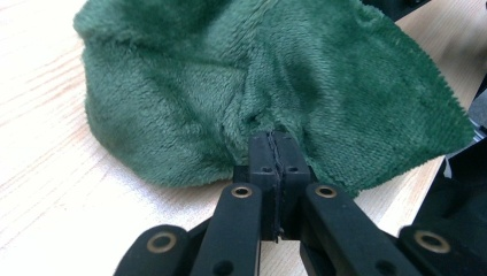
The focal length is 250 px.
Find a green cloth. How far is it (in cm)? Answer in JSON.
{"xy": [211, 71], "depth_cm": 10.9}
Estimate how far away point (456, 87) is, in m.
0.193
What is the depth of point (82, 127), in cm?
12.2
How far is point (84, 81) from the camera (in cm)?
13.2
